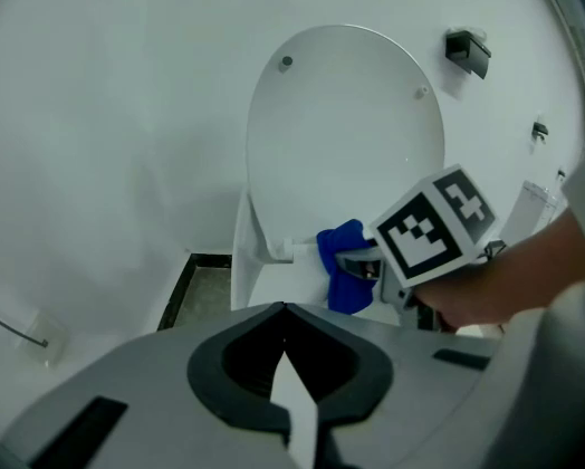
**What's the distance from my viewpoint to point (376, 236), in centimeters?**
14.3 cm

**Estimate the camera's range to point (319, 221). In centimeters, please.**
29.0 cm

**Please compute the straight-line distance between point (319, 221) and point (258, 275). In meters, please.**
0.136 m

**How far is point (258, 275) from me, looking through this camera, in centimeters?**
25.4 cm

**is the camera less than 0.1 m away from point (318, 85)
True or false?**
False

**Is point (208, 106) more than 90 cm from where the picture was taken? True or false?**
False

